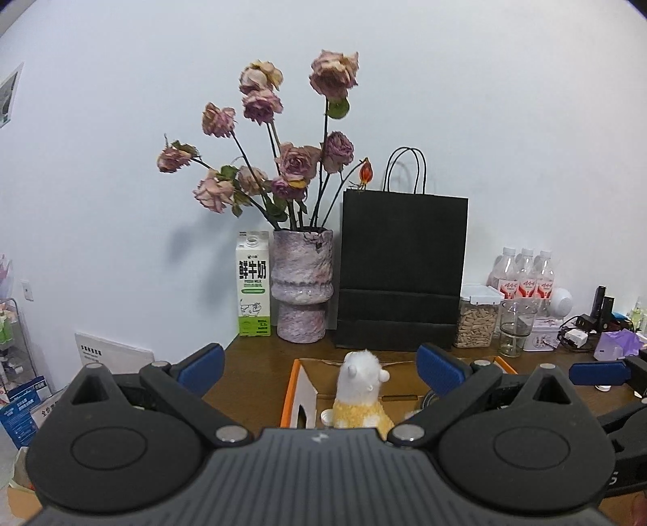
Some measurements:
From the viewpoint of this photo, the surface at 265,202 is 0.592 m away.
Measured from the camera, the surface at 260,66 is 0.423 m away.
The vector from the surface at 335,219 to the surface at 167,279 has a length of 0.495 m.
The camera's distance to the surface at 167,279 comes out to 0.777 m.
Judging by eye, the surface at 67,197 is 0.765 m from the camera.
Out of the surface at 335,219 and the surface at 123,310, closest to the camera is the surface at 335,219.
